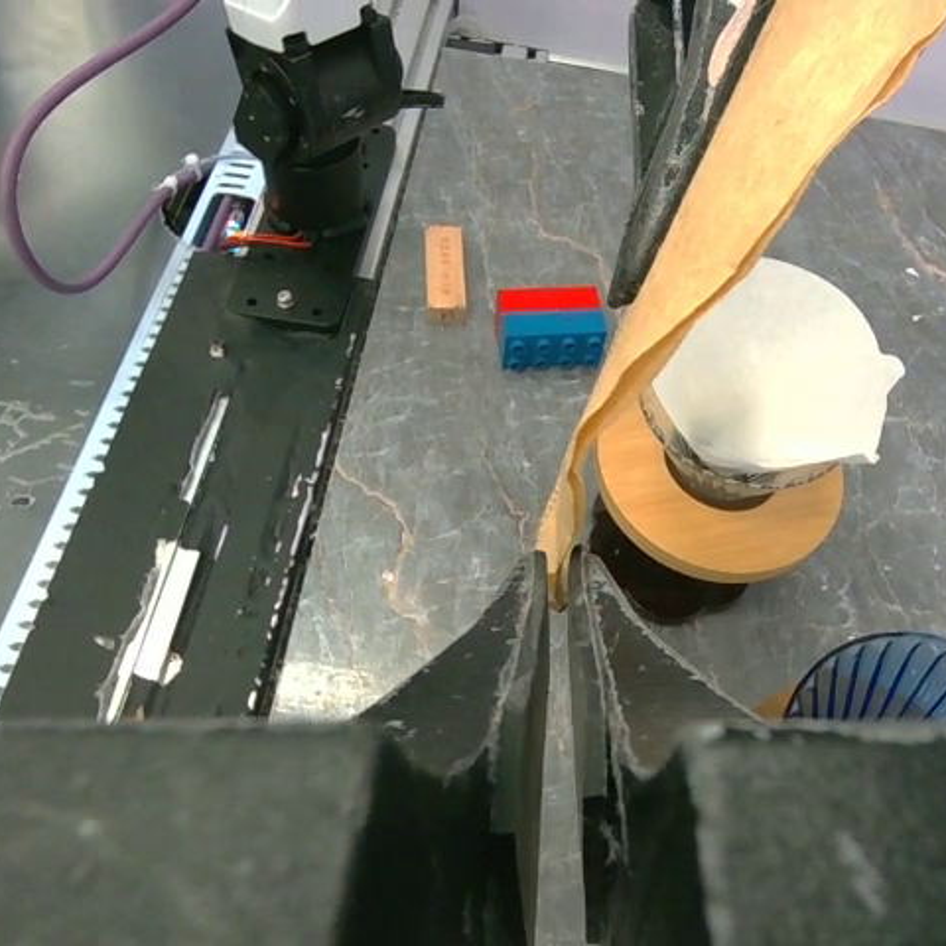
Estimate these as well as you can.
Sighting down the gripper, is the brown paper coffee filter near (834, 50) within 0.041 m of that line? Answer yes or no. no
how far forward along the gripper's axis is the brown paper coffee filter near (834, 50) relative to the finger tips Around 2.3 cm forward.
